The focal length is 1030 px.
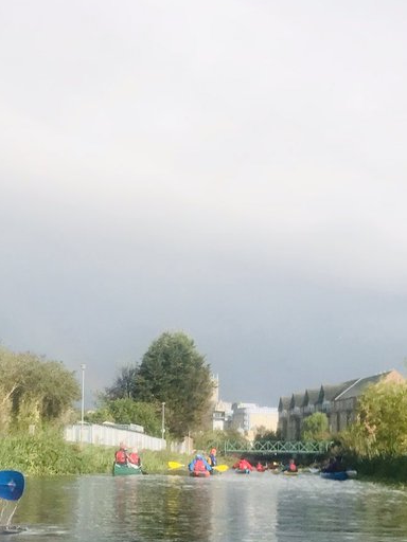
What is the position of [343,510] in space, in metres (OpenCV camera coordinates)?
(2.79, 4.75, 20.18)

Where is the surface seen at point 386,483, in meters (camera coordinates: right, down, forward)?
(6.64, 7.71, 37.16)

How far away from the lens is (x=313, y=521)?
56.2 feet

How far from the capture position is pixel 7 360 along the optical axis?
4939 centimetres

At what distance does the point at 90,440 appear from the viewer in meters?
50.9

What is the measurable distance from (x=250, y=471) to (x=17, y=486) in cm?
4976

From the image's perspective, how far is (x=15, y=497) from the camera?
524 inches

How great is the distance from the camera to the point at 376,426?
46431 mm

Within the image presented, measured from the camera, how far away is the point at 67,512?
17.0 metres

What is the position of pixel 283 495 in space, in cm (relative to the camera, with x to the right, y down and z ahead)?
(217, 604, 2731)

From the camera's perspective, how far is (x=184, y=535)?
13842mm

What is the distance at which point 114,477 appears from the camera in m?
37.8

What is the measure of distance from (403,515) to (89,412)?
56.6m

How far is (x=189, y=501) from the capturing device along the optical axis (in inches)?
911
